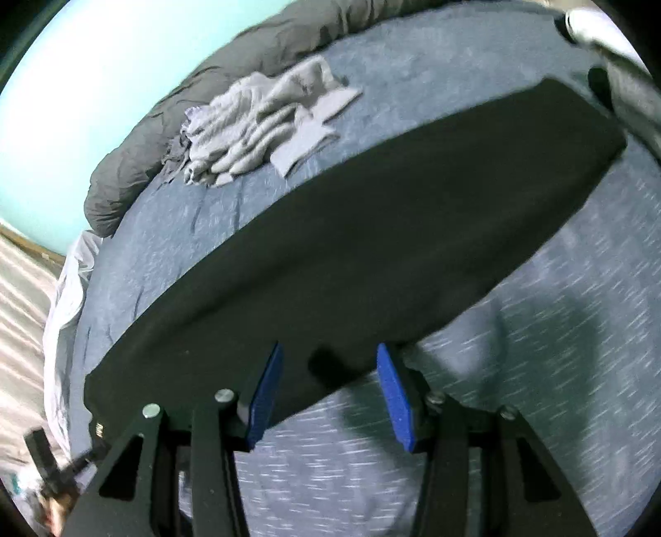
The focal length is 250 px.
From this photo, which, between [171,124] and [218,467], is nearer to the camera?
[218,467]

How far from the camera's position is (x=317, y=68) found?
0.892 ft

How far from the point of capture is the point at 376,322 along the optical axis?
5.84 inches

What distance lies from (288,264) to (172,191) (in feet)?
1.66

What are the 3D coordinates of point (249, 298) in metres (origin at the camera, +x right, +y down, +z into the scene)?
(-0.064, 0.012, 0.194)

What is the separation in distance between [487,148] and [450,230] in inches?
3.18

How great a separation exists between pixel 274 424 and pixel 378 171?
0.673ft

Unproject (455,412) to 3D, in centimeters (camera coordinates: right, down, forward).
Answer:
(4.1, 4.2, 6.8)

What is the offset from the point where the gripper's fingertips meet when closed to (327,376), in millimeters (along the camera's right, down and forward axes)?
(-3, 24, 26)

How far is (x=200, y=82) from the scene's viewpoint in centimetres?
50.2

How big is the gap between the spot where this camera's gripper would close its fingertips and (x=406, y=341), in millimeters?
46

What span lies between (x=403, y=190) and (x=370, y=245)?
0.05 m

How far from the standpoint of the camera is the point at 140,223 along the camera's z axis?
21.85 inches

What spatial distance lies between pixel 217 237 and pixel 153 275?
0.18m

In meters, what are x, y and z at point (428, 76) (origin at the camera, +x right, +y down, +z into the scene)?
(0.130, -0.273, 0.233)

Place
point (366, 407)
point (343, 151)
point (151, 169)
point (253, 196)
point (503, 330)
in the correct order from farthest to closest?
1. point (151, 169)
2. point (253, 196)
3. point (343, 151)
4. point (366, 407)
5. point (503, 330)

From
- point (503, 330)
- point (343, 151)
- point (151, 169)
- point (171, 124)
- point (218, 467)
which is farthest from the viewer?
point (151, 169)

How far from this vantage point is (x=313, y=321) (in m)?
0.17

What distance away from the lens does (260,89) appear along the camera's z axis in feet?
1.17

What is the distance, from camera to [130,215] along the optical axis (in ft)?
2.23

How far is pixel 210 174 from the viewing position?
1.165 feet

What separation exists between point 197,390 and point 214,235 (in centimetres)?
19.4

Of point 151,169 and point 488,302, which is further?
point 151,169

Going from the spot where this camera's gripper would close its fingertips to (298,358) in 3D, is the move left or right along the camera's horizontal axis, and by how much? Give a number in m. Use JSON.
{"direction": "left", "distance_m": 0.022}

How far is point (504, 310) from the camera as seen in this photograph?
0.12 m

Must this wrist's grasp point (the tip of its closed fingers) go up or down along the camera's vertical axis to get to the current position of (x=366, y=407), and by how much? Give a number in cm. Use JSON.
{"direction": "down", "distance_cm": 4.0}
